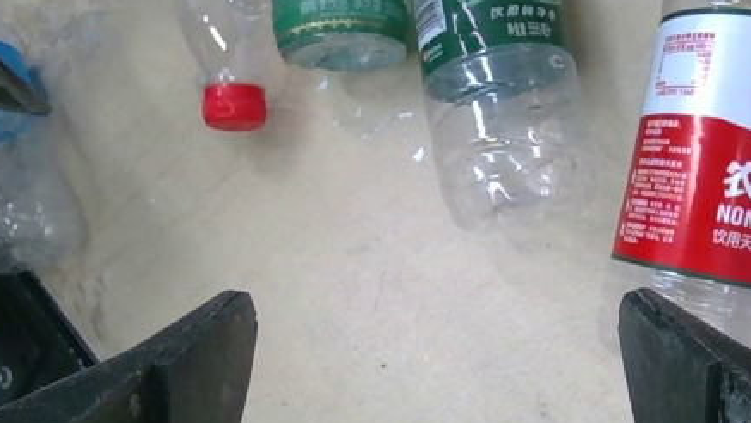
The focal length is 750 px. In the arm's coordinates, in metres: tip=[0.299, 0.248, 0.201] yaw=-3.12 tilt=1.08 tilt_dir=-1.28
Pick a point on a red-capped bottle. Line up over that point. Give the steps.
Red-capped bottle: pixel (710, 222)
Spot straight below the gripper: (639, 306)
Gap right in the picture ≈ 0.038 m
Gap up in the picture ≈ 0.027 m
Picture right, in the arm's axes = (cos(yaw), sin(yaw)) = (cos(-3.12), sin(-3.12)) = (-1.000, -0.022)
Picture up, in the arm's axes = (-sin(yaw), cos(yaw)) = (0.022, -1.000)
Move = gap right × picture right + gap up × picture up = 0.038 × (-1.000, -0.022) + 0.027 × (0.022, -1.000) = (-0.037, -0.028) m
New position = tip + move = (0.299, 0.248) + (-0.037, -0.028) = (0.262, 0.220) m
Length of the move = √((-0.037)² + (-0.028)²) = 0.046 m
Lined up before moving (within 0.02 m)? 0.046 ≥ 0.02, so no
